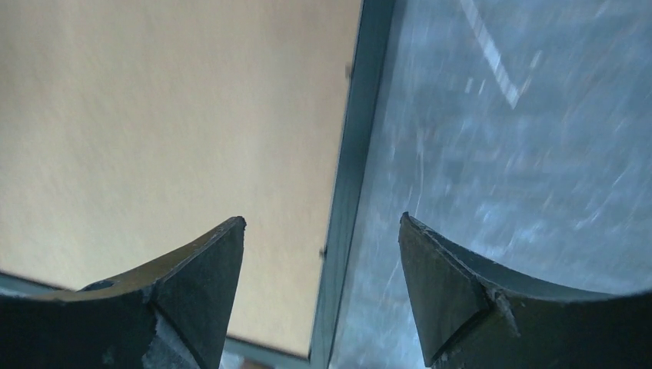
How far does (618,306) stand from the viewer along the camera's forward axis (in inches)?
1.64

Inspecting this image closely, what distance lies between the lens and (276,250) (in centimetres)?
24.9

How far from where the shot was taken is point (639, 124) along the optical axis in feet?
0.586

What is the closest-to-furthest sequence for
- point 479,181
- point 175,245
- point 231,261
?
point 231,261
point 479,181
point 175,245

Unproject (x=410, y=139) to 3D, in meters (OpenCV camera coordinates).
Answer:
(0.053, -0.029, 0.206)

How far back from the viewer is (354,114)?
0.671 ft

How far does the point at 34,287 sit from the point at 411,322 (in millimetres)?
345

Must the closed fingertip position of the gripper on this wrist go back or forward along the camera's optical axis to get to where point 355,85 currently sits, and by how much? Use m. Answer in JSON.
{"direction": "forward", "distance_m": 0.048}

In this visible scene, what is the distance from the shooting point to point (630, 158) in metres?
0.184

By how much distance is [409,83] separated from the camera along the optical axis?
0.196 metres

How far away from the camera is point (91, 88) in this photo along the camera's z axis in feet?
0.758

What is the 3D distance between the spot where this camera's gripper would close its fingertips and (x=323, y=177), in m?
0.075

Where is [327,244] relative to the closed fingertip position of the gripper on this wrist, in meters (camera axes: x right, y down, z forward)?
(0.004, 0.025, 0.091)

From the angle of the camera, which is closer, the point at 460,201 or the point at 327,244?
the point at 460,201

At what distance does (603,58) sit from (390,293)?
19.0 cm

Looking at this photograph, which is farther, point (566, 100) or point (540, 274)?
point (540, 274)

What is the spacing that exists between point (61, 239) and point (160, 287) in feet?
0.946

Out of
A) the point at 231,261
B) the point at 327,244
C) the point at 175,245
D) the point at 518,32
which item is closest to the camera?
the point at 231,261

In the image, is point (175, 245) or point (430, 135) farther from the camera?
point (175, 245)

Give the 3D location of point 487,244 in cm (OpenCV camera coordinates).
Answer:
(10.7, 3.8, 21.8)

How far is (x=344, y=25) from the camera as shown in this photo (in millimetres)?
187

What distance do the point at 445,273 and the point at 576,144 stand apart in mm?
154

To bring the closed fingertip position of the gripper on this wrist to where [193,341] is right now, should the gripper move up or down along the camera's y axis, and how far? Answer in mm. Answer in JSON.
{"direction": "down", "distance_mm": 26}

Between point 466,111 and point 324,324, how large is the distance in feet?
0.622

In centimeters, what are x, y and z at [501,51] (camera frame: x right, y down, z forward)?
(9.7, -7.4, 18.1)

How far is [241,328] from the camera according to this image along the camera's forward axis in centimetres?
28.1

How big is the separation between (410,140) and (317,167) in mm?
61
